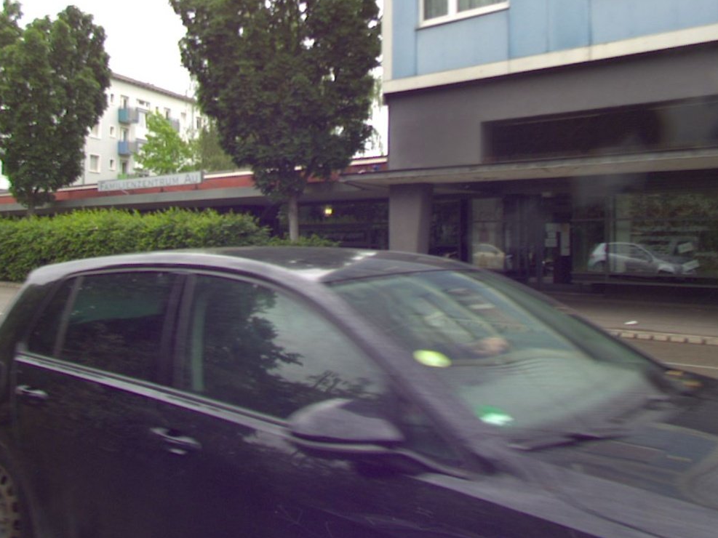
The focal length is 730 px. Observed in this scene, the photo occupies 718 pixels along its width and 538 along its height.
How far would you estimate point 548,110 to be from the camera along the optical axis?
14.2 metres

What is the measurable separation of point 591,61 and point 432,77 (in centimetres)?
326

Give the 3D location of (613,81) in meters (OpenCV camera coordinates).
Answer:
(4.55, -3.30, 13.42)

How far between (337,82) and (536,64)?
5.20 metres

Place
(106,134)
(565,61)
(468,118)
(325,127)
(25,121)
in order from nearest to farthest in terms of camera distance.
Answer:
(565,61) → (468,118) → (325,127) → (25,121) → (106,134)

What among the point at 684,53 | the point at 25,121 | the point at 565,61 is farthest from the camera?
the point at 25,121

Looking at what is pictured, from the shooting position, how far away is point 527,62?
1413 centimetres

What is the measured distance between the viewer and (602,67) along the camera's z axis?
13.6 m

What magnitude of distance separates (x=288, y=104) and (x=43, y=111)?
48.7 feet

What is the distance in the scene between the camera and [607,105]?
13.5 m

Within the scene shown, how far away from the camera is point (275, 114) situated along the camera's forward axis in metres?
18.3

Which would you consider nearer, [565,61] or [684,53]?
[684,53]

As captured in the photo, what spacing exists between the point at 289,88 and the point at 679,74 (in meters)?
9.66

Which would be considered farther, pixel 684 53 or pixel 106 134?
pixel 106 134

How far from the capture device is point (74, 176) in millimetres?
27408

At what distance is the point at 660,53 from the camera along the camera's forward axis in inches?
508

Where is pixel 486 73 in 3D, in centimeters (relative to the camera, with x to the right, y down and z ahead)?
(251, -381, 1462)

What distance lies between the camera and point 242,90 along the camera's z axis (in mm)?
17027

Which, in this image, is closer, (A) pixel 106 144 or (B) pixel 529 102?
(B) pixel 529 102

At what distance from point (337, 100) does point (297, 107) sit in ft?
5.53

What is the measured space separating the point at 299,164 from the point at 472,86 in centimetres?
492

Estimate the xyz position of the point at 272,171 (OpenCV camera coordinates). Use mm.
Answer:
(-2265, -2460, 18621)

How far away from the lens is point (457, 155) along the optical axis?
20249 millimetres
